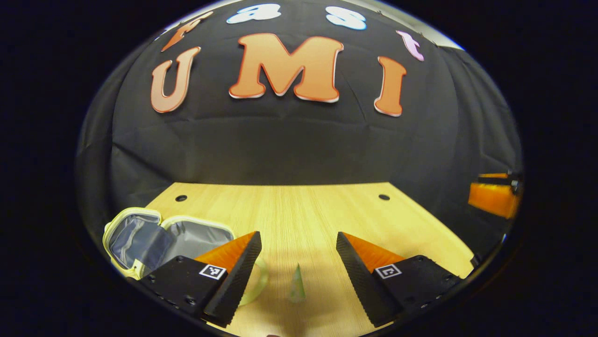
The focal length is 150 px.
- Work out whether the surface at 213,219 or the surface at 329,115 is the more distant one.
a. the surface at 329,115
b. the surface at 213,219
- a
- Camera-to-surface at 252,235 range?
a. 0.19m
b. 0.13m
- b
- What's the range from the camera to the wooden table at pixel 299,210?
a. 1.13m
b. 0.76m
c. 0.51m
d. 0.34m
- c
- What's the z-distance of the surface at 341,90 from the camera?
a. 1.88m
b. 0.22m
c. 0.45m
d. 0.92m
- c
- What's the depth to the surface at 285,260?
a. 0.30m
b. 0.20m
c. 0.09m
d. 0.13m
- a
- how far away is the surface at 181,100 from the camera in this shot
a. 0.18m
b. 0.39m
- b
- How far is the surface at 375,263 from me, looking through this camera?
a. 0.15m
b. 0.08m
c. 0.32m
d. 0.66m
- b
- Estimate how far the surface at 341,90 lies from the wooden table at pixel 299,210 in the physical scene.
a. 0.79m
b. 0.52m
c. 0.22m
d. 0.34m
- b
